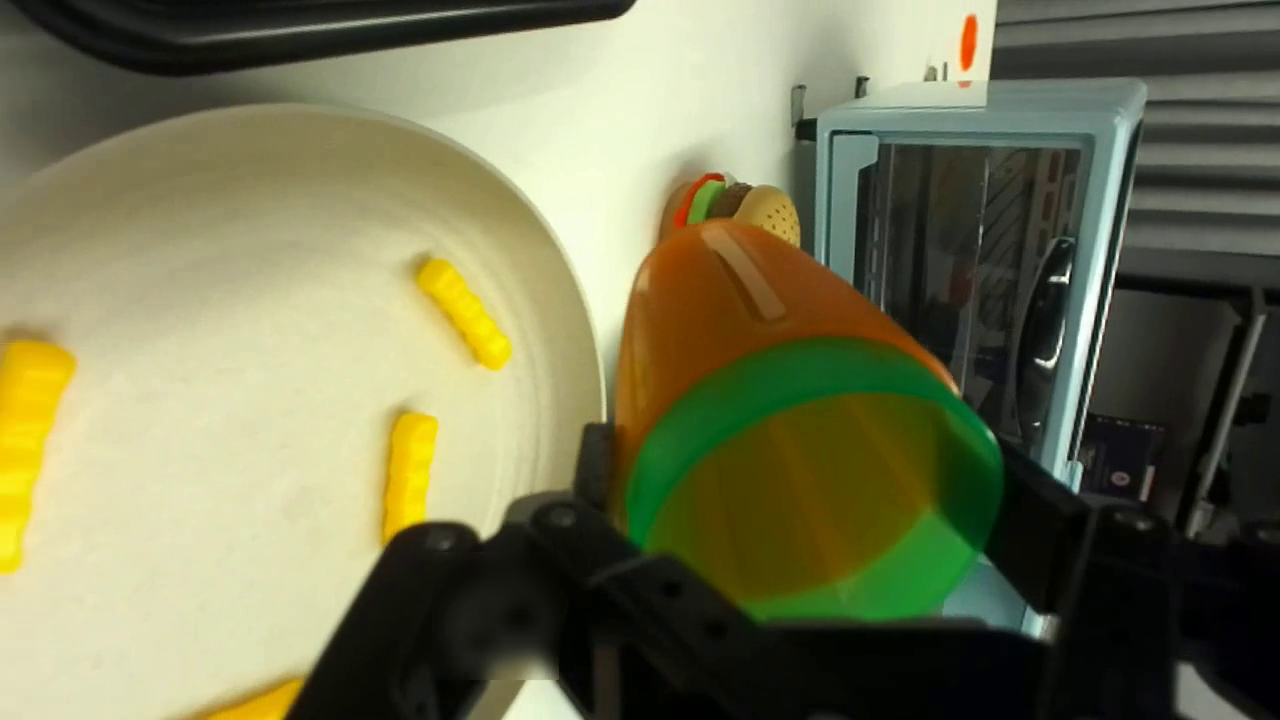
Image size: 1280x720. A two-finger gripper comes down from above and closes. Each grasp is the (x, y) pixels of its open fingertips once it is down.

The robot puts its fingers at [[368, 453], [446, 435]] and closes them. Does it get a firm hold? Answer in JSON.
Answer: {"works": true}

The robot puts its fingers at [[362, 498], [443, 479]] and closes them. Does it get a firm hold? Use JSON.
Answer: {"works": true}

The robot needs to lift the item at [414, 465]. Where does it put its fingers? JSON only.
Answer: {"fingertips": [[403, 561], [413, 363]]}

